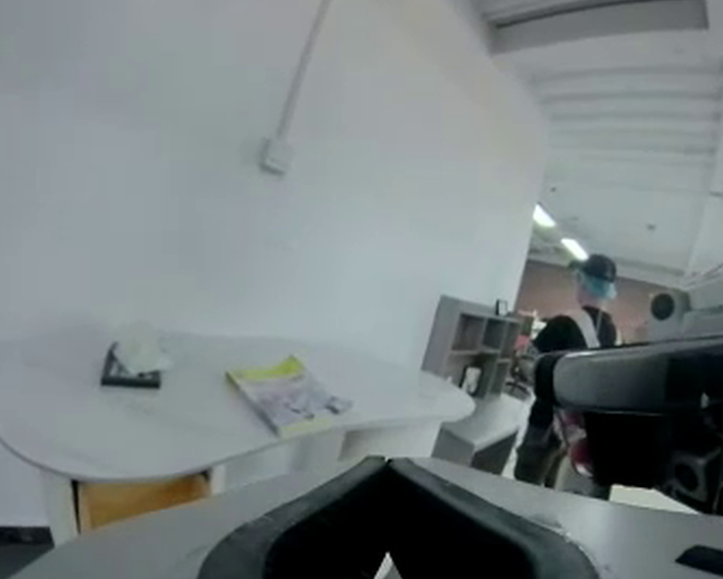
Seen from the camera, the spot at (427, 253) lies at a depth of 61.7 in.
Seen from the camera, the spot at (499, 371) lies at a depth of 84.6 in.
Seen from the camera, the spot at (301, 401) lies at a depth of 26.8 in.
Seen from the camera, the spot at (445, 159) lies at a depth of 59.6 in.
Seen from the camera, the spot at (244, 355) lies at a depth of 34.9 in.
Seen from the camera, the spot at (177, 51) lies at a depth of 28.7 in.
